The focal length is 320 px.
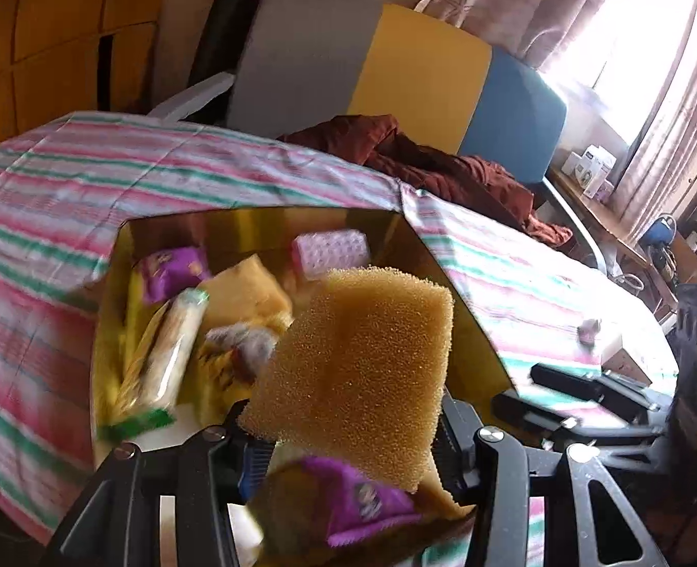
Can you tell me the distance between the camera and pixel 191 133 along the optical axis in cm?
42.6

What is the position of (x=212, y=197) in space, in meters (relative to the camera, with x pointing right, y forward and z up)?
(-0.158, 0.333, 0.100)

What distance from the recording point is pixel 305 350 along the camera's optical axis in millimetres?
78

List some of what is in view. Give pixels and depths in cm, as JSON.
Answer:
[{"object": "sponge", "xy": [359, 377], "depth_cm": 7.3}]

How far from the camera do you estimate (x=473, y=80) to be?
781mm

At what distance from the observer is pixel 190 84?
841 mm

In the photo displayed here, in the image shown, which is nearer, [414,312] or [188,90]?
[414,312]

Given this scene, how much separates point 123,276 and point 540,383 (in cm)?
33.2

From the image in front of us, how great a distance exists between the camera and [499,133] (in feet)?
2.863

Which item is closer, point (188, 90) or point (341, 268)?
point (341, 268)

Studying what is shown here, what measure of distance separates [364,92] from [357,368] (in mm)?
949

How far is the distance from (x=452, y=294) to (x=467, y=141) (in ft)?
2.769

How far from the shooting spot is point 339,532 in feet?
0.429

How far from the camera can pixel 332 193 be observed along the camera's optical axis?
40.0cm

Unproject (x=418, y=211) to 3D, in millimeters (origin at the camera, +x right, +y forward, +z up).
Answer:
(104, 450, 107)

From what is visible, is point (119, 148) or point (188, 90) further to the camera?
point (188, 90)

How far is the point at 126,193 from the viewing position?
29.9 centimetres

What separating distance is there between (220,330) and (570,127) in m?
1.614
